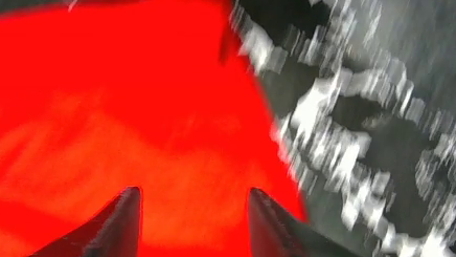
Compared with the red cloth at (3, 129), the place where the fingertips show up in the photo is lower.
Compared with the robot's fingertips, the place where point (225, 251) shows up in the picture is lower.
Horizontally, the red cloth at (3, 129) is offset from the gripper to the left.
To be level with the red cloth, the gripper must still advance 0.081 m.
